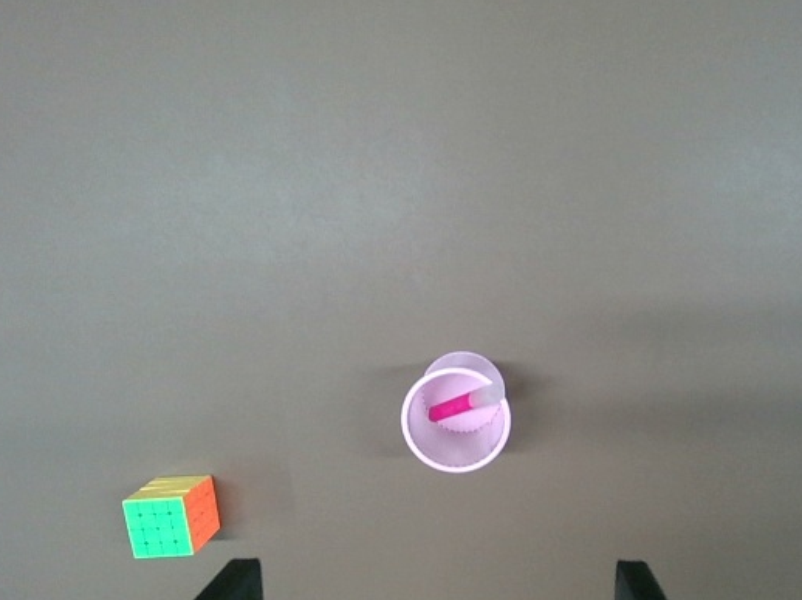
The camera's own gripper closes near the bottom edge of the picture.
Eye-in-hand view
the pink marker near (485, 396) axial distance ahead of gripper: 38.4 cm
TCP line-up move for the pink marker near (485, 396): 1.6 cm to the right, 0.6 cm up
